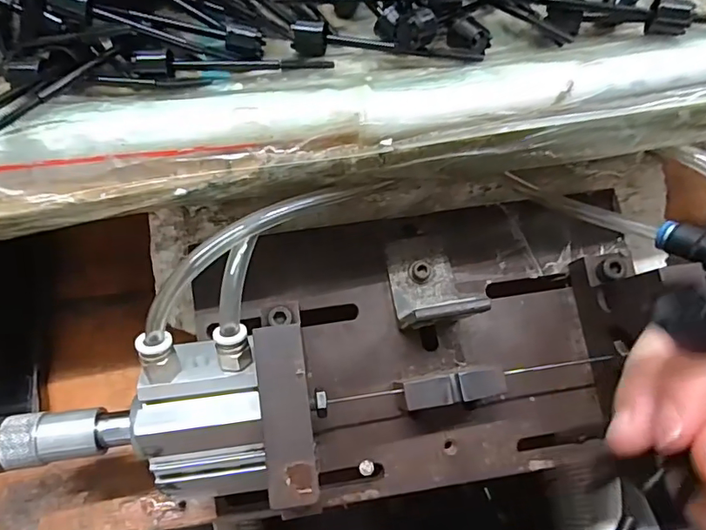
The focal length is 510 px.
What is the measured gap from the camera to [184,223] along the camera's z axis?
29.2 cm

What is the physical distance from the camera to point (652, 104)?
22.9cm

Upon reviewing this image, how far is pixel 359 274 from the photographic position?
0.28m

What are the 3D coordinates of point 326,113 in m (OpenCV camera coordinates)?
(-0.011, -0.061, 0.206)

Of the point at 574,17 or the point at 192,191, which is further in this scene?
the point at 574,17

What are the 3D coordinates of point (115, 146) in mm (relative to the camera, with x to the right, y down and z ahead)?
(-94, -47, 199)

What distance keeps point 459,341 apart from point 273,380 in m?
0.12

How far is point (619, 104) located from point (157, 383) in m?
0.23

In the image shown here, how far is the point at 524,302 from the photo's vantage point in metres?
0.29

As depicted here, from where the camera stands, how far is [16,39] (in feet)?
0.74

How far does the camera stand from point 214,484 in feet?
0.73

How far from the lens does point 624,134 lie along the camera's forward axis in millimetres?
235

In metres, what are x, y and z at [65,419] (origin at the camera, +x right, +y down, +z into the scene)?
(-0.130, 0.070, 0.222)

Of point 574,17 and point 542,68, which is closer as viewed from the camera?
point 542,68

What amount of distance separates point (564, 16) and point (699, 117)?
7.7cm

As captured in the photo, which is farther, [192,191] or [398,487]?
[398,487]

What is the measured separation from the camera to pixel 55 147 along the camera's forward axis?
0.20 metres

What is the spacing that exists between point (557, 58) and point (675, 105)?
55 millimetres

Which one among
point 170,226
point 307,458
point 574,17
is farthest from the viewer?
point 170,226

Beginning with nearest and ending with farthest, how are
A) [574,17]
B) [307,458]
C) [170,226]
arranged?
[307,458] < [574,17] < [170,226]

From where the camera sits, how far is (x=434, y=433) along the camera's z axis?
26.8 centimetres

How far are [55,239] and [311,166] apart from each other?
211mm

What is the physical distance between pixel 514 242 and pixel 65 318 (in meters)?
0.28
